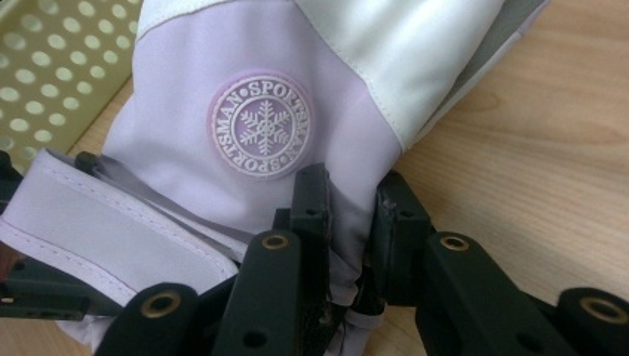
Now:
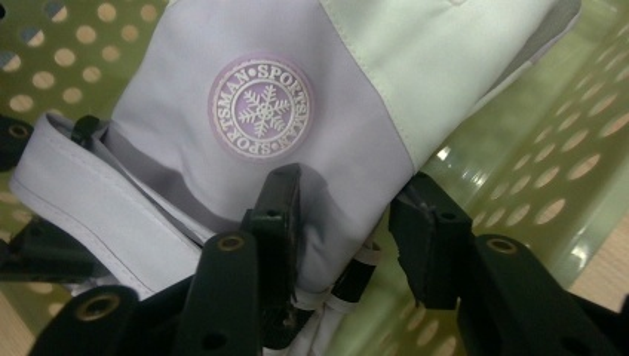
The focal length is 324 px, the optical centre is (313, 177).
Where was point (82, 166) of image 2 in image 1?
moved
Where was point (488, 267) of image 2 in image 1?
on the gripper
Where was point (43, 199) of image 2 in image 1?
moved
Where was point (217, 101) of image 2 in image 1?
moved
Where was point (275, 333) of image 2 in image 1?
on the gripper
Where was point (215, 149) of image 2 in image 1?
moved
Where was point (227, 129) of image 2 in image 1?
moved
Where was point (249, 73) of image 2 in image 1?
moved
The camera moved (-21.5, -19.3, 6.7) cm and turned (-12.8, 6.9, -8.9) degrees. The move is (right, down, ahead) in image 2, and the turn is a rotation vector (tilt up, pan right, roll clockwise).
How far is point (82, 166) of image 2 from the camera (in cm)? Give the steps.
Same point in image 1: it moved, so can't triangulate
Depth by eye: about 7.9 cm
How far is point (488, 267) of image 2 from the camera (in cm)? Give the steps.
Same point in image 1: it moves with the camera, so can't triangulate
Depth by eye: about 6.0 cm
